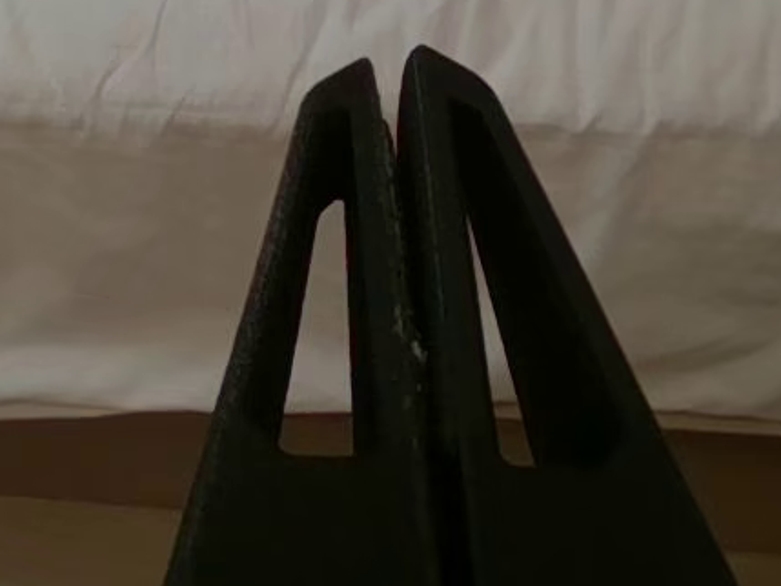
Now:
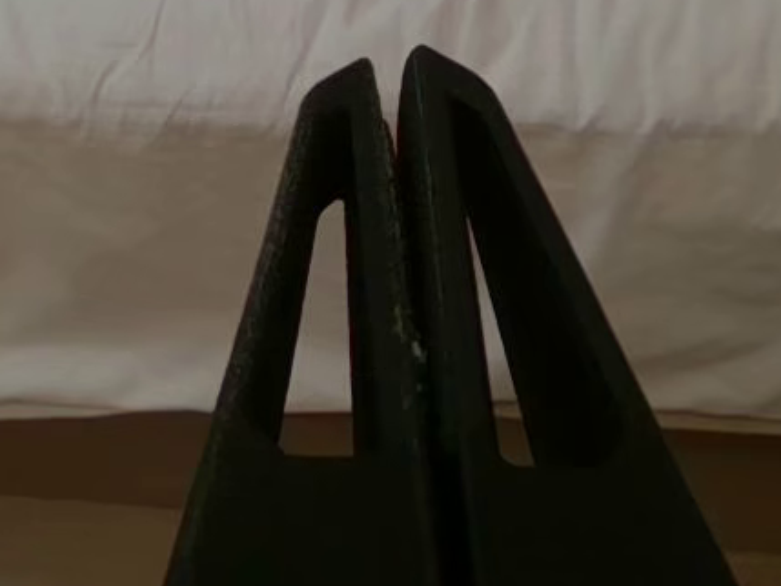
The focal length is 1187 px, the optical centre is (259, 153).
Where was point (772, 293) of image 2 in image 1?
[773, 294]
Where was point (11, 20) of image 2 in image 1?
[13, 22]
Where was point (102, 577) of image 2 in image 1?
[104, 578]
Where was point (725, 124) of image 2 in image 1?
[725, 125]
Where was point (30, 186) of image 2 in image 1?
[31, 187]
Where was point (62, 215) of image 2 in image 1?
[64, 216]
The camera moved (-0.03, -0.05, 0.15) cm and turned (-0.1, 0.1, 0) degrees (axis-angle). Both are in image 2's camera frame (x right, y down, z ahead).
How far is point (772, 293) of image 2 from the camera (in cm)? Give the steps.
Match in image 1: (773, 294)
Lens distortion: too large to triangulate
Estimated depth ≈ 66.9 cm
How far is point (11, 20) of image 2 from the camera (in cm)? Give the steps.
Match in image 1: (13, 22)
Lens distortion: small
Without the rotation = (13, 22) rotated by (0.1, -0.1, 0) degrees = (11, 20)
Disparity in x = 11 − 11 = 0 px, too small to triangulate
Estimated depth ≈ 67.1 cm
